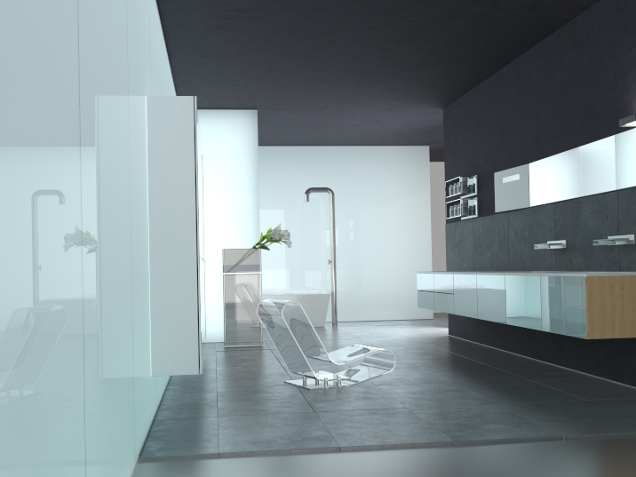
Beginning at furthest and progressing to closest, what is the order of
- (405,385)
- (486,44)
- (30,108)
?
(486,44) → (405,385) → (30,108)

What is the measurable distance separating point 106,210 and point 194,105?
278 cm

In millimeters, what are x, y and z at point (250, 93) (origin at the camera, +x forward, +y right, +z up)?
(11754, -1011, 2153)

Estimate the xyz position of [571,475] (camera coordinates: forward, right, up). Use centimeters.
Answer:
(444, 143, -134)

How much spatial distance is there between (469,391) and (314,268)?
31.4ft

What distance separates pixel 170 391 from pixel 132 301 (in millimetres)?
3035

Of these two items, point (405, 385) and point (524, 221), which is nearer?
point (405, 385)

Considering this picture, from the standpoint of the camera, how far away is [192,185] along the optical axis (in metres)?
6.26

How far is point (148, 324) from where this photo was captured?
19.8 feet

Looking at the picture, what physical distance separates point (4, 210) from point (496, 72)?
9.68 m

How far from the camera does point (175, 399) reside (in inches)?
284

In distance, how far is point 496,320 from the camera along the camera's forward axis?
8799 millimetres

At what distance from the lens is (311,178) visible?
16.8m

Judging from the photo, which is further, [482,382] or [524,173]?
[524,173]

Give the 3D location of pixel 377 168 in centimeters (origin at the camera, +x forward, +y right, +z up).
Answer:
(1703, 127, 151)

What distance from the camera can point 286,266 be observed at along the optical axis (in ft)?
54.7

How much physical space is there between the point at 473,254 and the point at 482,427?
249 inches

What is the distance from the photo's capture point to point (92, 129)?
338 centimetres

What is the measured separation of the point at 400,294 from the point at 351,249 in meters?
1.44

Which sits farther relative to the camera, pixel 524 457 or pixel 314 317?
pixel 314 317

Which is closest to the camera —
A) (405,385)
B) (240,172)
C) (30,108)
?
(30,108)

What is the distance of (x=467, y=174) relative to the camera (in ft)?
39.6

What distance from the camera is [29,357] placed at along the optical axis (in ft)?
7.00
